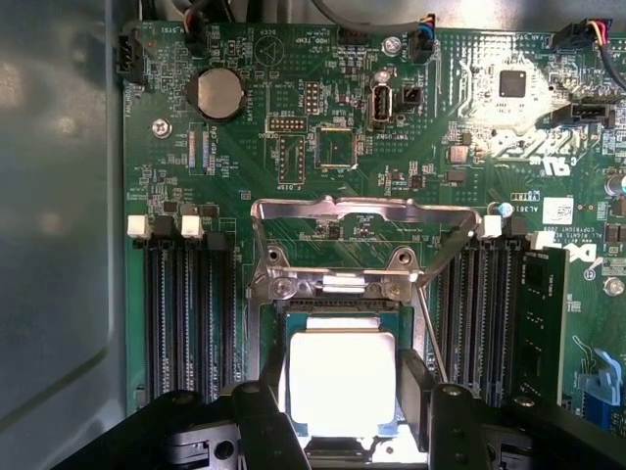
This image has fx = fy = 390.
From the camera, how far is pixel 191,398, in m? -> Close to 0.102 m.
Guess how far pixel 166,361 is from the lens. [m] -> 0.164 m.
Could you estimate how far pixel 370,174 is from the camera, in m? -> I'd estimate 0.164 m.
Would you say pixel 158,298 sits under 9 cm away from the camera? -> no
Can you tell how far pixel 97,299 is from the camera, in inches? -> That's 5.9 in.
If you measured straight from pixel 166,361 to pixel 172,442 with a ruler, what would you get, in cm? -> It's about 8.1 cm.
